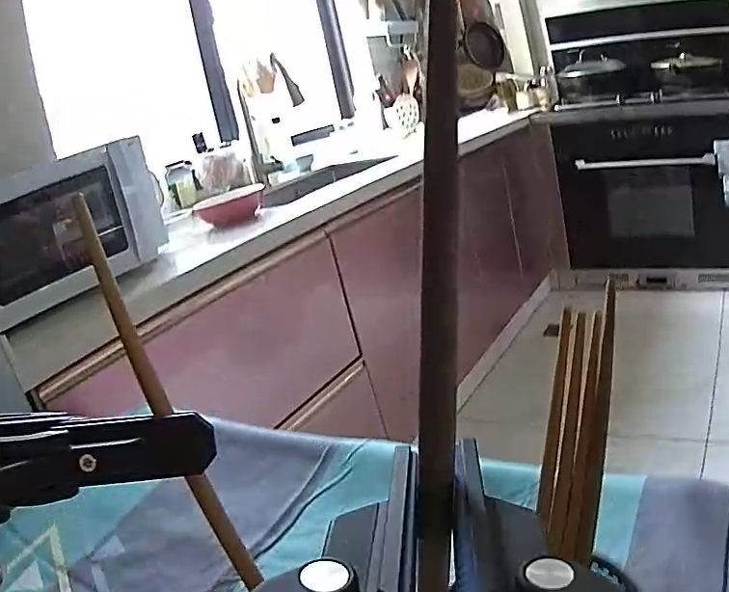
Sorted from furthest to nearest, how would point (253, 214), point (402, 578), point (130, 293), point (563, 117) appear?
1. point (563, 117)
2. point (253, 214)
3. point (130, 293)
4. point (402, 578)

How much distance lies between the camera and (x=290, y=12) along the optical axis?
218.9 cm

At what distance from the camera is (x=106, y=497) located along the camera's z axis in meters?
0.526

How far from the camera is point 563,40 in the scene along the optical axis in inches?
96.48

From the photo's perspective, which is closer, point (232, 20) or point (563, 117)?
point (232, 20)

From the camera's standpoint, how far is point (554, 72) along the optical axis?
2476mm

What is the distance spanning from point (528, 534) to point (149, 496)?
50.8cm

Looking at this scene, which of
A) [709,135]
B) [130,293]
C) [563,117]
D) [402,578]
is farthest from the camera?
[563,117]

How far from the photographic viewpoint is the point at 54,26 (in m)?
1.351

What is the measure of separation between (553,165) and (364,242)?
124.0 centimetres

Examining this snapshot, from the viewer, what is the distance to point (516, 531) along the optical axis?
0.089 meters

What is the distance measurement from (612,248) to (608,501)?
216.5 cm

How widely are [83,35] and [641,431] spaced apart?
1.941 metres

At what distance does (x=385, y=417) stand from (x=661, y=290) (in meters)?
1.445

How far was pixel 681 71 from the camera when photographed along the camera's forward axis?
1.962 meters

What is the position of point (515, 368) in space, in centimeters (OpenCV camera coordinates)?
(52.5, 25.4, 201.5)

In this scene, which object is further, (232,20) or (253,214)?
(232,20)

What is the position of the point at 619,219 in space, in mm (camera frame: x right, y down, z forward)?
(1031, -320, 2245)

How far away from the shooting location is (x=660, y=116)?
6.502ft

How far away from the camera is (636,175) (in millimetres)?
2128

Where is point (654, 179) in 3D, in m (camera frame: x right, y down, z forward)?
(1.122, -0.466, 2.093)

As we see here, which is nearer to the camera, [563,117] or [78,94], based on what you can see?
[78,94]

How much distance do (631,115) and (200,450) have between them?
7.485 ft
